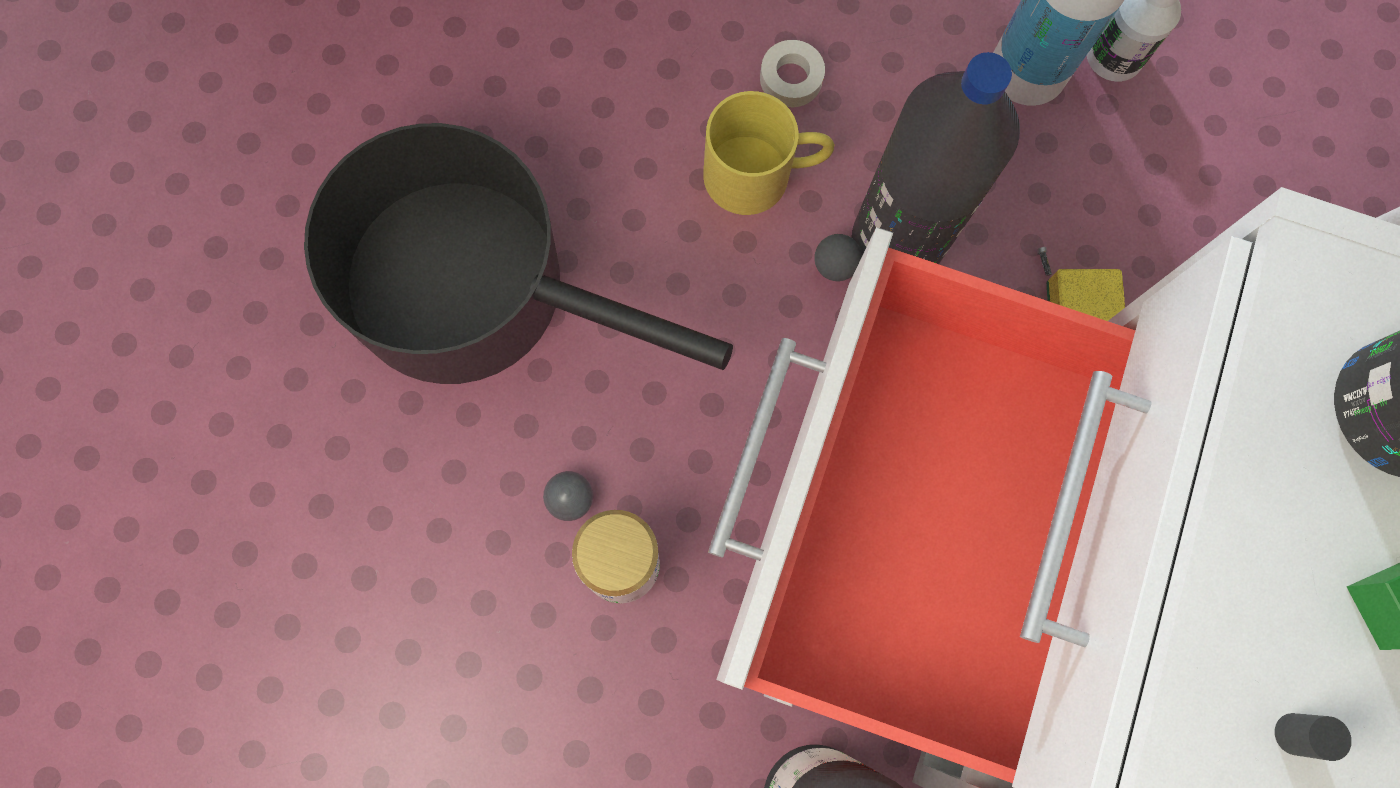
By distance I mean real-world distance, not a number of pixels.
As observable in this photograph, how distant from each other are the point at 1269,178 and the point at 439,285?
2.583 feet

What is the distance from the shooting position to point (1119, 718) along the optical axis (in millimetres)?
563

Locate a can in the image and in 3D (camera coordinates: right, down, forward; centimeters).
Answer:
(616,556), at (-6.4, 12.4, 87.1)

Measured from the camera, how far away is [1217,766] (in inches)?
21.29

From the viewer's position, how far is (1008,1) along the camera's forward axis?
1.124 m

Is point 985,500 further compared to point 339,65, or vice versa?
point 339,65

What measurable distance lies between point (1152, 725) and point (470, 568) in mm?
606

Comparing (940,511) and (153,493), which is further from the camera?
(153,493)

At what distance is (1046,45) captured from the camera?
100.0cm

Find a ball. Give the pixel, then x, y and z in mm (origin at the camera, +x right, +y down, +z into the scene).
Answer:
(837,257), at (122, -121, 1016)

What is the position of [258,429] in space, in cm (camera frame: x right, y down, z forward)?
(-39.0, 3.1, 100.9)

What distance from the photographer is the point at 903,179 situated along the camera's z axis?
869mm

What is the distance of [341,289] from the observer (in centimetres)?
101.0

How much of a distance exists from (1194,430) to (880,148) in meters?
0.557

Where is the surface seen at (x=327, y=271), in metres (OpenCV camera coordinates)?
(-0.317, -0.104, 0.975)

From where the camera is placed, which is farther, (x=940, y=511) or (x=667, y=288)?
(x=667, y=288)

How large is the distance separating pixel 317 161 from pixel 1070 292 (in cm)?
70.1

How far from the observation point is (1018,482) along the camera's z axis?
853 mm

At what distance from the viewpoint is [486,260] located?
1.046 metres
